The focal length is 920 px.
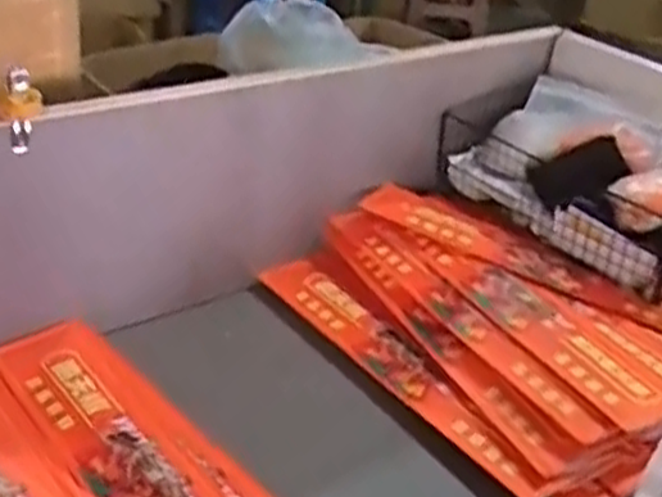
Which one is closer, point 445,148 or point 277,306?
point 277,306

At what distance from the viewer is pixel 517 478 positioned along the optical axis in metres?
0.658

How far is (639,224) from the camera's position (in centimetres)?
78.0

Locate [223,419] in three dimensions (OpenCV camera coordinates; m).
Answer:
(-0.082, 0.130, 0.699)

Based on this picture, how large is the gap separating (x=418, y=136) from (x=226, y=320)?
0.266m

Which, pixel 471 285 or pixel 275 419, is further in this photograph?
pixel 471 285

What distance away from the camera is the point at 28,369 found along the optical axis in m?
0.691

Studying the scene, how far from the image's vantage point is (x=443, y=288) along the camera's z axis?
2.561 ft

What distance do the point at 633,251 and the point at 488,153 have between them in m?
0.182

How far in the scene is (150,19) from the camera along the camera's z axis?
2293mm

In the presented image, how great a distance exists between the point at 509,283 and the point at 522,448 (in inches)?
6.47

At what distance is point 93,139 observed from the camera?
67.7cm

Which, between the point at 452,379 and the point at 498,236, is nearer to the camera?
the point at 452,379

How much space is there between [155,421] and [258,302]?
18.6 centimetres

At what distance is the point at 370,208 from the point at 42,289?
1.027ft

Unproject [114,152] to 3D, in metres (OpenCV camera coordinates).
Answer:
(-0.166, -0.074, 0.706)

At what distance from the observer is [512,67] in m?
0.925

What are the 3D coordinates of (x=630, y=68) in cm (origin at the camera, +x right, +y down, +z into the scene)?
(29.0, -17.4, 90.2)

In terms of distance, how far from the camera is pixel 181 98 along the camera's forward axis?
72.0cm

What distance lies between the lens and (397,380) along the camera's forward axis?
2.404 ft

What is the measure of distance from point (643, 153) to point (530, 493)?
34.1 centimetres

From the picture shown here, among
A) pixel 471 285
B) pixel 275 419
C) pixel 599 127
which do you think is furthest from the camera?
pixel 599 127

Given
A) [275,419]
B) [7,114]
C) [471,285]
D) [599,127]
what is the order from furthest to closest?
[599,127] → [471,285] → [275,419] → [7,114]
